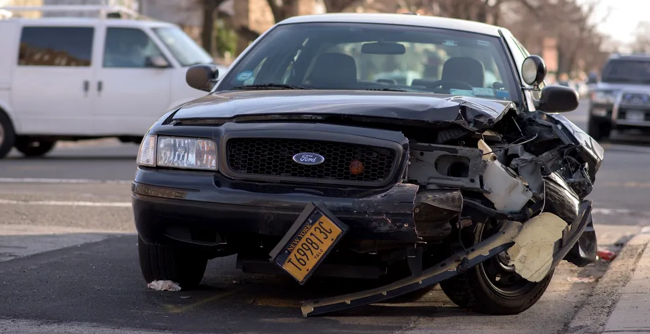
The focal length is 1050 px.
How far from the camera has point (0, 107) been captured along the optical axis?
51.5ft

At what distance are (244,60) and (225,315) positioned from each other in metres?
2.07

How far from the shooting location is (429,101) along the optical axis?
17.7ft

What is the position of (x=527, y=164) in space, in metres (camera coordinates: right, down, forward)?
(1.05, -0.01, 5.46)

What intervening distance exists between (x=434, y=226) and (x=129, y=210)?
522 cm

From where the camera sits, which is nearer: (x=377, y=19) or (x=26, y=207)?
(x=377, y=19)

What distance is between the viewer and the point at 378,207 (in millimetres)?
4868

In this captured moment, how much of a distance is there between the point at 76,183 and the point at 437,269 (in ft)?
24.8

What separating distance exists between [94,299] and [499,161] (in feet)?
7.48

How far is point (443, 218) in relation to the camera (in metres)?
4.98

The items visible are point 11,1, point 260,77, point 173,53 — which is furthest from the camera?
point 11,1

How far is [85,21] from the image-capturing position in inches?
617

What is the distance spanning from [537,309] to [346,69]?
6.14 ft

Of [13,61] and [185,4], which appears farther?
[185,4]

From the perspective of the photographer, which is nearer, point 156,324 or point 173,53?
point 156,324

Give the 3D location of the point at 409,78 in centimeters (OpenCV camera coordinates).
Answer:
(55, -57, 681)

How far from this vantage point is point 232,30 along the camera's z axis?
48879mm

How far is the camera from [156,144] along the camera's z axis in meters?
5.35

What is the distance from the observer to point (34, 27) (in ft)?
51.5

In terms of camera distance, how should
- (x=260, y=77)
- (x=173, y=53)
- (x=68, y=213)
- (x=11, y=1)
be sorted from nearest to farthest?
(x=260, y=77), (x=68, y=213), (x=173, y=53), (x=11, y=1)

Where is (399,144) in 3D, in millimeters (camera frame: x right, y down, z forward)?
(349, -107, 4968)

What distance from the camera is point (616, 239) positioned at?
861 cm

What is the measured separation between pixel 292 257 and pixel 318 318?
54cm
